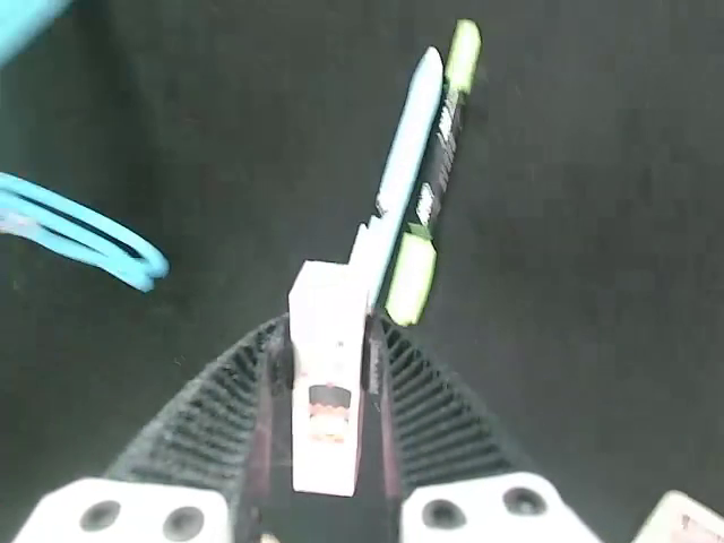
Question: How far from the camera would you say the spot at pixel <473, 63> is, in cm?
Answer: about 24.3 centimetres

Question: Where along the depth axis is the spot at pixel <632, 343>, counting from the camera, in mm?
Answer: about 270 millimetres

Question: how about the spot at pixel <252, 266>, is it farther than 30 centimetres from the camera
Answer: no

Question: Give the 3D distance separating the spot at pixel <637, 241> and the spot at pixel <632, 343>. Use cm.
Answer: about 5.4 centimetres

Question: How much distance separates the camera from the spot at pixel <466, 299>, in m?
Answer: about 0.260 metres

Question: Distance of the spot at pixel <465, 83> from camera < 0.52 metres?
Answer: yes

